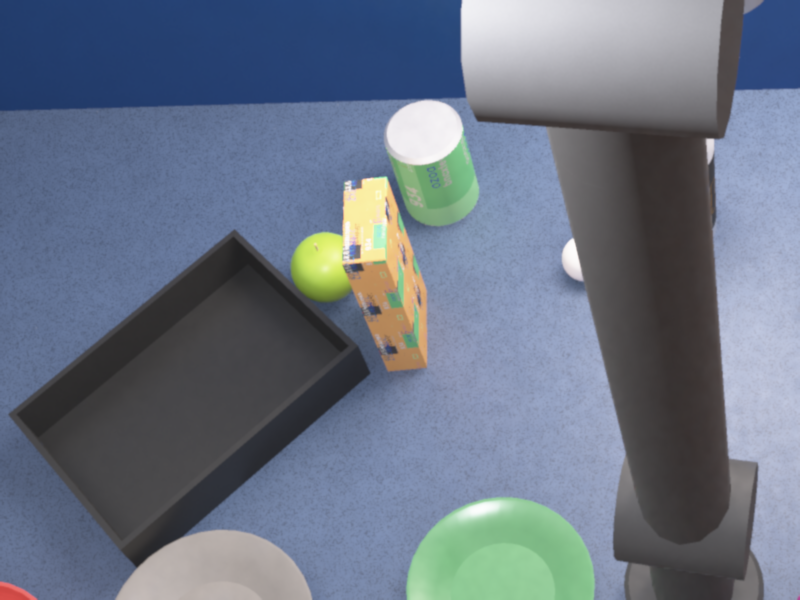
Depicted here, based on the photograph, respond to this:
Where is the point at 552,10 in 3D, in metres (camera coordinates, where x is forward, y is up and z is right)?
(0.515, 0.100, 0.053)

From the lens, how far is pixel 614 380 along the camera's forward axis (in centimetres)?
80.5

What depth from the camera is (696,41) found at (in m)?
0.503

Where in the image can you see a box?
(384,273)

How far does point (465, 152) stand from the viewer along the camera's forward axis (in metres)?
1.389

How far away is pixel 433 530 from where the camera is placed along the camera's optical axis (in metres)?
1.261

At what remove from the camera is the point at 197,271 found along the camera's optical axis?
1.422m

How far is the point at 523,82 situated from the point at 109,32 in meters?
1.049

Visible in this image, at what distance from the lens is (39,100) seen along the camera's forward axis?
1.621 metres

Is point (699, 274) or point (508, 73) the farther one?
point (699, 274)

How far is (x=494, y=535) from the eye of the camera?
1.264m

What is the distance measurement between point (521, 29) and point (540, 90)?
0.024 meters

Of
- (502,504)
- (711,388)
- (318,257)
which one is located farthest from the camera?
(318,257)

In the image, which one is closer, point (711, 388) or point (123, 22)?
point (711, 388)

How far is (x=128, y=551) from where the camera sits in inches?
50.61

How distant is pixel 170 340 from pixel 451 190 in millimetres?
308

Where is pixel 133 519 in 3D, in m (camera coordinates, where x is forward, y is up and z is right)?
(1.346, -0.199, -0.241)

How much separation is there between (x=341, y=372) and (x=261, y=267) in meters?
0.147
